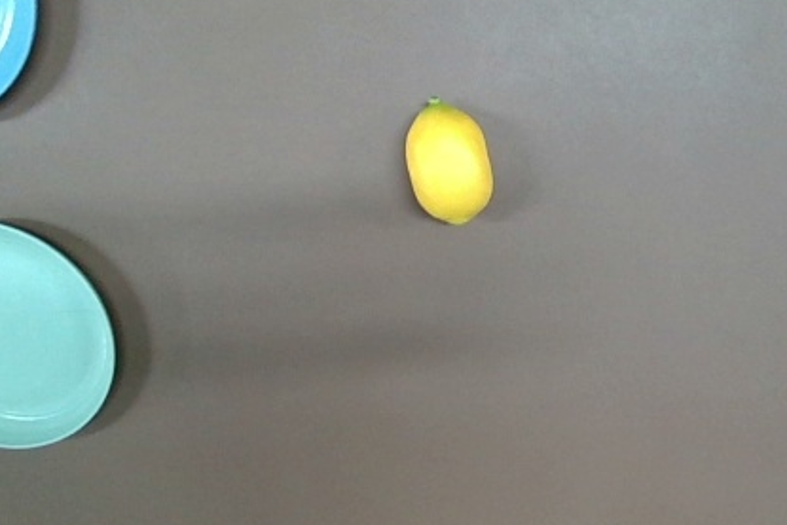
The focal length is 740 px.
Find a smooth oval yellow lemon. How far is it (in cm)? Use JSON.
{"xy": [444, 141], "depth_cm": 51.2}
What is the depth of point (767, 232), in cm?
58.8
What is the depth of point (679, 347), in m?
0.619
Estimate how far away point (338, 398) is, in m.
0.636
